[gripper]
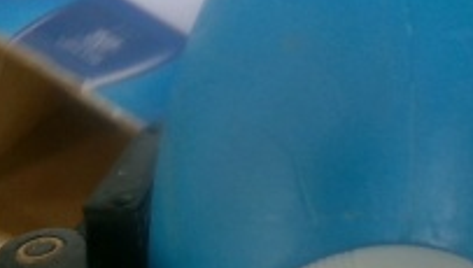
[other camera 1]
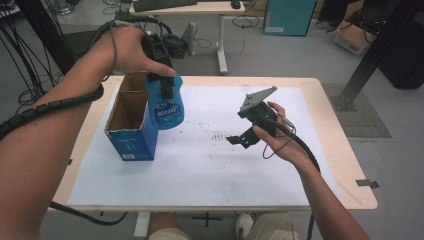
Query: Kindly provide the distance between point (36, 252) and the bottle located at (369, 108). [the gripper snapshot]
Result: Approximately 50 millimetres
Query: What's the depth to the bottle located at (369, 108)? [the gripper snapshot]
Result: Approximately 66 millimetres
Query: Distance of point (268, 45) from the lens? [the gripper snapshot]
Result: Approximately 71 millimetres
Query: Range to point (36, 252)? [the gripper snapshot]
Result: Approximately 73 millimetres
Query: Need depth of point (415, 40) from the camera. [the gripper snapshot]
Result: Approximately 68 millimetres
